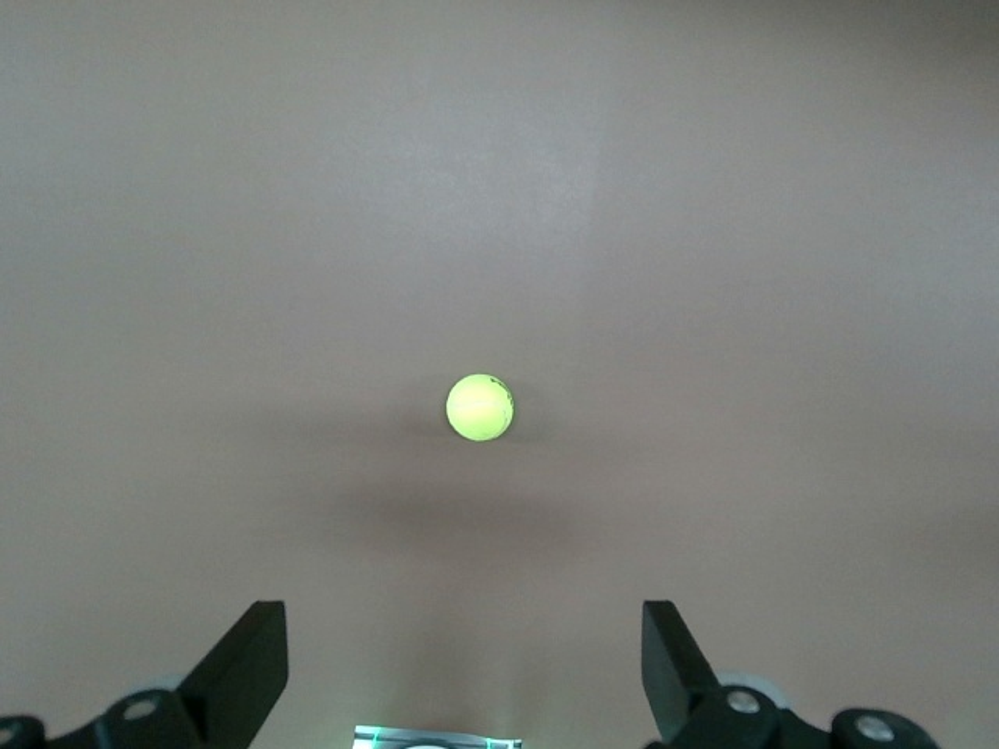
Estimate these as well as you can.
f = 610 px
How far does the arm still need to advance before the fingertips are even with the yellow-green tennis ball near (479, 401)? 42.1 cm more.
